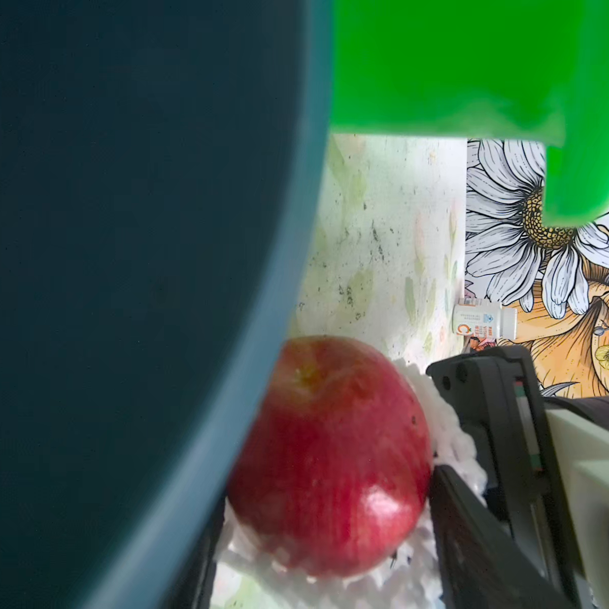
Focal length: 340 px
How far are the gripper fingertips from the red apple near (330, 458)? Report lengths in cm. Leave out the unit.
1.7
